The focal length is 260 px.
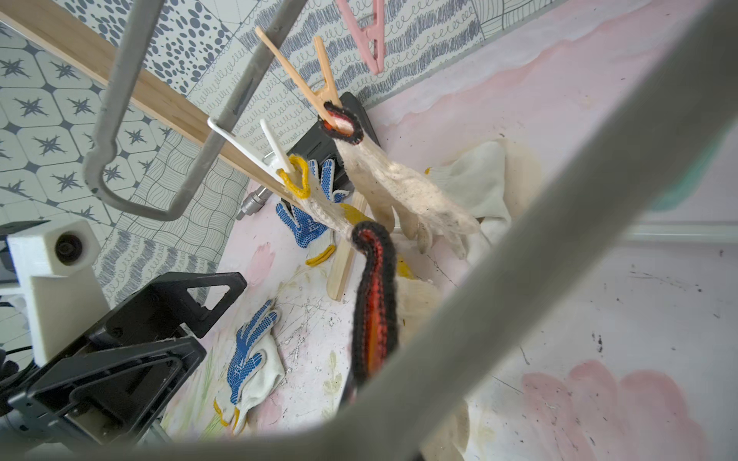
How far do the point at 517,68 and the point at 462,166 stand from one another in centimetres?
17.6

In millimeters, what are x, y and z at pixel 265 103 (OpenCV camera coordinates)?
(-264, -301, 680)

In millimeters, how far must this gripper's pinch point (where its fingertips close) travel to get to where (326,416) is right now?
325

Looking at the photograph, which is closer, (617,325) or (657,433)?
(657,433)

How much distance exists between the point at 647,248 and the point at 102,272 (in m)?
0.969

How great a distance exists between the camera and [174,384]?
164 mm

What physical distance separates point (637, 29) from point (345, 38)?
1.398ft

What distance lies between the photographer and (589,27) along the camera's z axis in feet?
1.087

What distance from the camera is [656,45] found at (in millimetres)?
274

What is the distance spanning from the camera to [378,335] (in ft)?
0.233

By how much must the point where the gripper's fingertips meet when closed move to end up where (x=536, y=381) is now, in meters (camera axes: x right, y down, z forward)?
(0.153, 0.080, 0.137)

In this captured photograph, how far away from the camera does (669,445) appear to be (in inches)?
6.96

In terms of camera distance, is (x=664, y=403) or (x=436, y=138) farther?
(x=436, y=138)

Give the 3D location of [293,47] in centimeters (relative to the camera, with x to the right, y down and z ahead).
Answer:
(-14.9, -34.4, 53.4)

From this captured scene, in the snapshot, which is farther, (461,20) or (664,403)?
(461,20)

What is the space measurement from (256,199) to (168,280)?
52.2cm

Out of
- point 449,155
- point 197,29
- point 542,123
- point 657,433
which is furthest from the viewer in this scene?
point 197,29

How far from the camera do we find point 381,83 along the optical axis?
0.573 m

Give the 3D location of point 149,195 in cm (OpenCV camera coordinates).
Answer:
(-60.0, -7.7, 71.5)

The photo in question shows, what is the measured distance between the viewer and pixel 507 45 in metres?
0.405

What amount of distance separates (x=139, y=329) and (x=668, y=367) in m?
0.404

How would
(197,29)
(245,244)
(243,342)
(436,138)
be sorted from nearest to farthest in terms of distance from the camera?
(436,138) < (243,342) < (197,29) < (245,244)

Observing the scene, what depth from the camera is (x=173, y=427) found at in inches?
23.14

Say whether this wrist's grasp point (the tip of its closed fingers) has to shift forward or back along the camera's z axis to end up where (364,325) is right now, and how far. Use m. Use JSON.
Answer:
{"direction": "back", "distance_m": 0.021}

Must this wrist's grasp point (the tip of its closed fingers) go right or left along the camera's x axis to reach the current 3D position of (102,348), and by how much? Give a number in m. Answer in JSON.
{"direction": "left", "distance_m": 0.190}

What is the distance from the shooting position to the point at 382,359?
0.222 ft

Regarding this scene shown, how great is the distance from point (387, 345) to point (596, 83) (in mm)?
393
